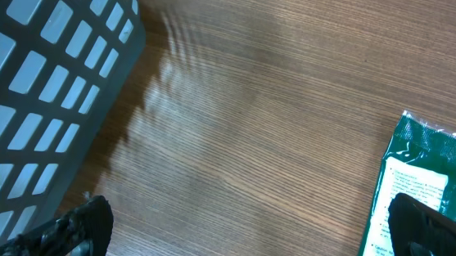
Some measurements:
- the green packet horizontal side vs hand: Right
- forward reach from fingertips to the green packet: 122 mm
